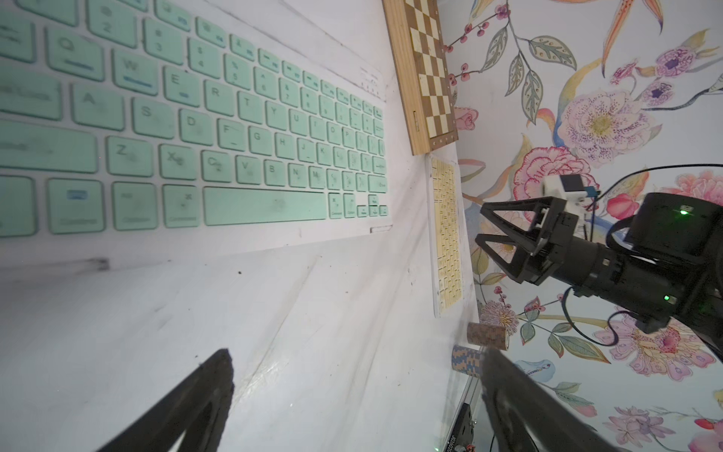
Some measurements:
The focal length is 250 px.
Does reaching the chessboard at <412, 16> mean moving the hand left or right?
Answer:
Right, I think.
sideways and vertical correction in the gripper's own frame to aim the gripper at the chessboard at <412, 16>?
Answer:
To line the gripper up with the chessboard at <412, 16> in its own frame, it should move 6.9 centimeters right and 16.0 centimeters up.
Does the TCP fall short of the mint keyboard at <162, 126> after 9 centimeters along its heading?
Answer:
No.
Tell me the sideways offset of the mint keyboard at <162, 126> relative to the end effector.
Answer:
8.7 centimeters left, roughly.
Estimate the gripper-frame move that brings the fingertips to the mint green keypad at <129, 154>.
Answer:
It's 9.4 centimeters left, 6.4 centimeters up and 4.1 centimeters forward in the gripper's frame.
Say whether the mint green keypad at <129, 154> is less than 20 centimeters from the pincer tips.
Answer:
Yes.
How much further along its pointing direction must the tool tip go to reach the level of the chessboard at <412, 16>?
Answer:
33.4 centimeters ahead.
